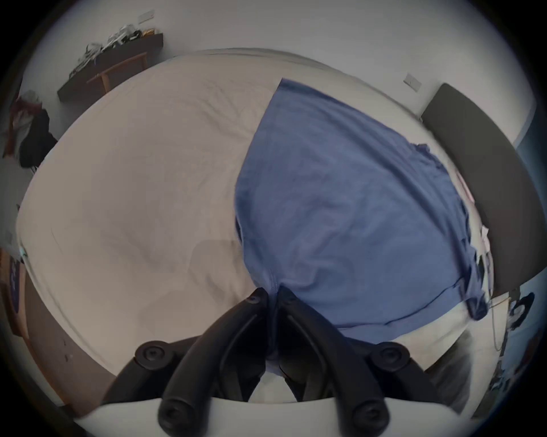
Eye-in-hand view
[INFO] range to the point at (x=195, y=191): 0.144 meters.
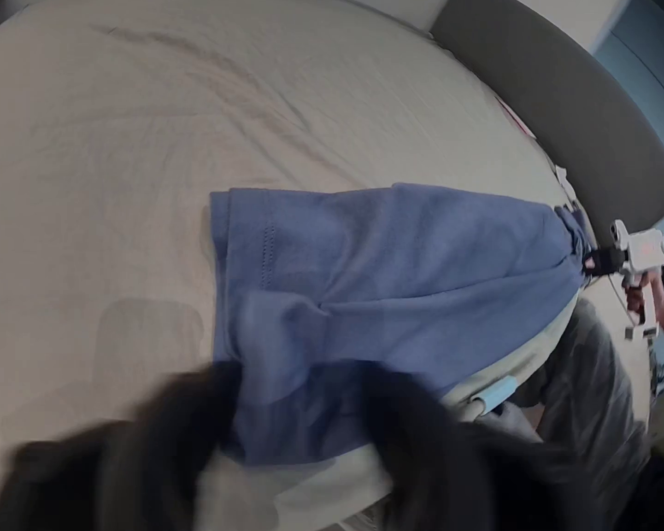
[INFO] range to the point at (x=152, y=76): 0.158 meters.
